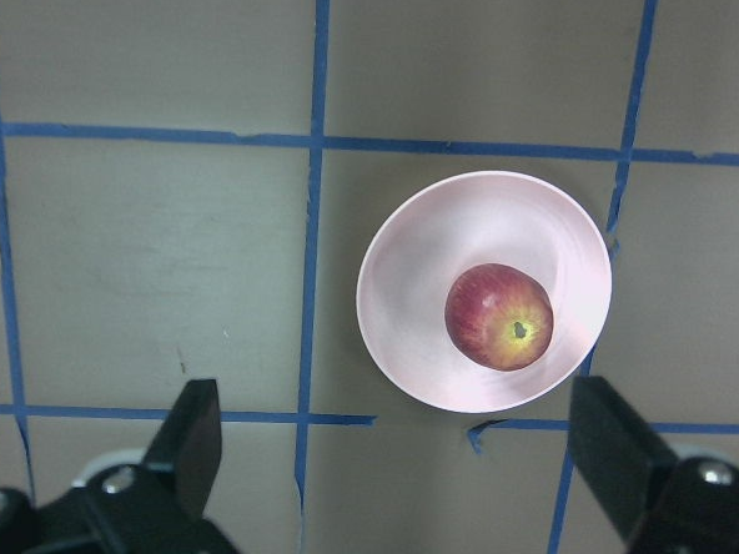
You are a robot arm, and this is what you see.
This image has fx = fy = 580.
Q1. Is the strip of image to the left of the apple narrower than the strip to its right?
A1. no

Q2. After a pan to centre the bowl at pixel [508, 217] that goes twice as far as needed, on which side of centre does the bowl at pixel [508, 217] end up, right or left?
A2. left

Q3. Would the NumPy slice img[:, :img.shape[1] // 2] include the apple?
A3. no

